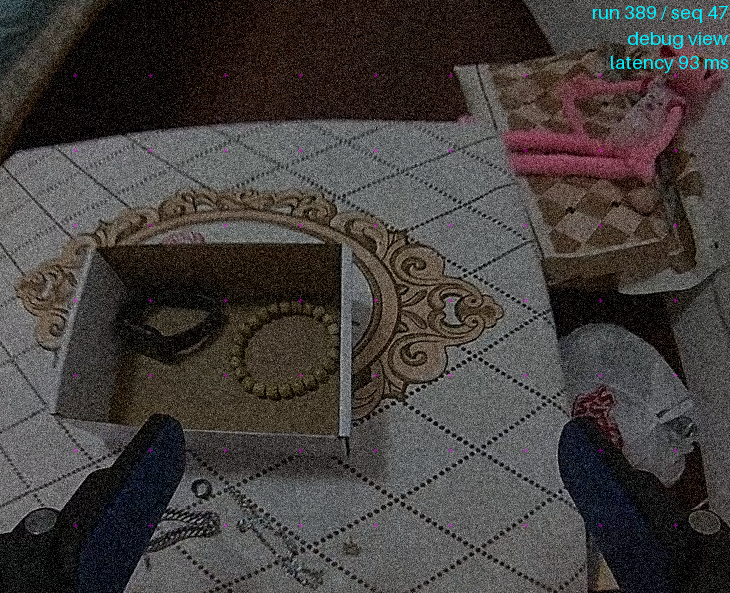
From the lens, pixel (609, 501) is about 8 centimetres away.
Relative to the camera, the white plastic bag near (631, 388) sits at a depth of 62 centimetres.
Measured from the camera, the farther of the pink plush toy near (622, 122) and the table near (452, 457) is the pink plush toy.
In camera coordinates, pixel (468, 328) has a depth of 35 centimetres.
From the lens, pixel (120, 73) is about 120 centimetres away.
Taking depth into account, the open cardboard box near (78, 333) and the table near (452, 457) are 26 centimetres apart.
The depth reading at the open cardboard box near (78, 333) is 27 centimetres.
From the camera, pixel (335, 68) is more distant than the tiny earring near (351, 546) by 92 centimetres.
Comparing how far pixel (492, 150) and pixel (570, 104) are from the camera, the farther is pixel (570, 104).
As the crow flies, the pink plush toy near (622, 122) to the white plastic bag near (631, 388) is 44 centimetres.
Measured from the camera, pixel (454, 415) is 32 centimetres away.
